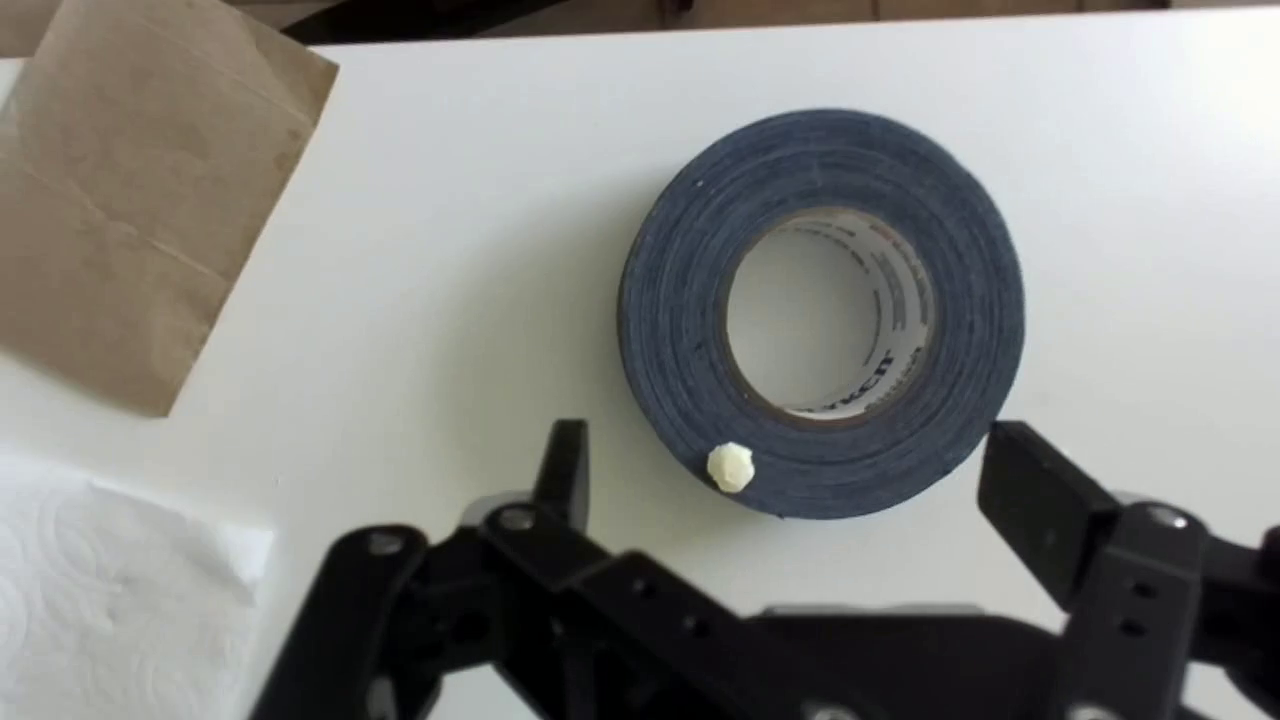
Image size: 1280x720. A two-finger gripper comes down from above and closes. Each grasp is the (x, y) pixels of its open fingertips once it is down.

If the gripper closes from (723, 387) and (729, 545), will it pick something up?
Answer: Yes

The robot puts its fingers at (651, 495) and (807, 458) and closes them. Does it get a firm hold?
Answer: Yes

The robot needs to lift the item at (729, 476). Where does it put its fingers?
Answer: [[679, 467], [774, 465]]

